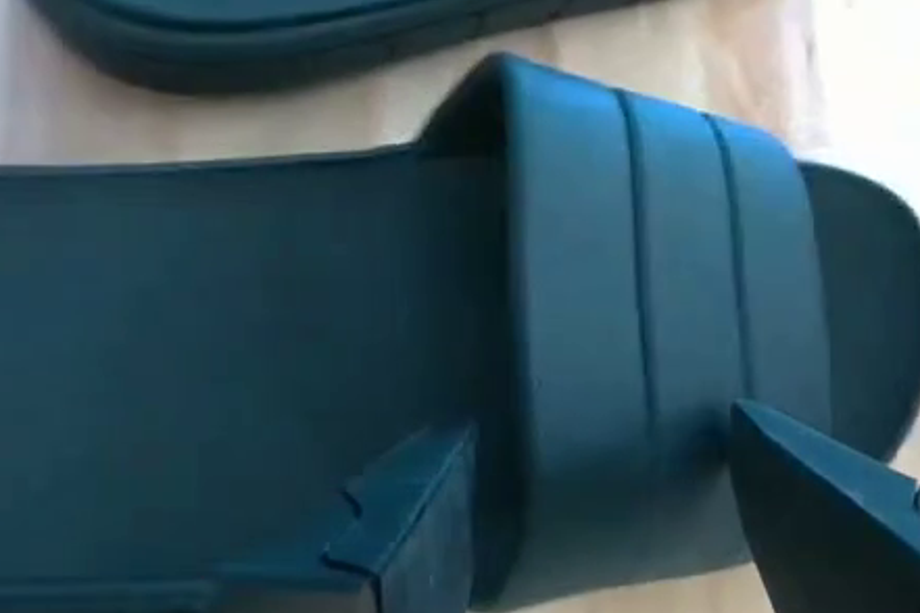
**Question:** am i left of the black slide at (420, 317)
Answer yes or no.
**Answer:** No.

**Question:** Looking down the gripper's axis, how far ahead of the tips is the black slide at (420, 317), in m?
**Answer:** Estimated 0.035 metres.

